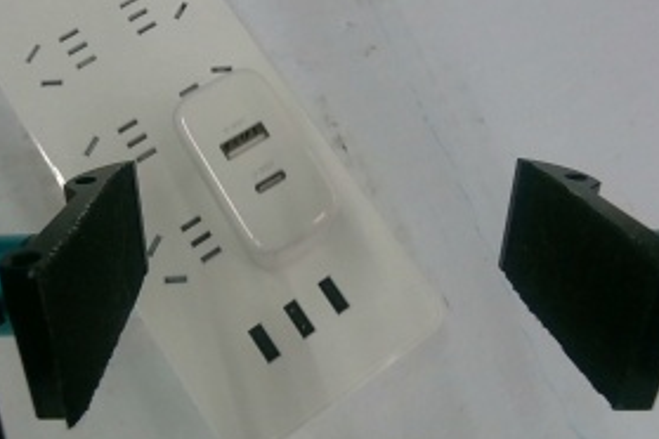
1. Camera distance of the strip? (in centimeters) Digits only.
18.5
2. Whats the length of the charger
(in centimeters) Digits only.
6.5
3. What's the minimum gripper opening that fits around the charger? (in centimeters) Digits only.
3.7
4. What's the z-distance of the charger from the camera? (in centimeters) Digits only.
17.9
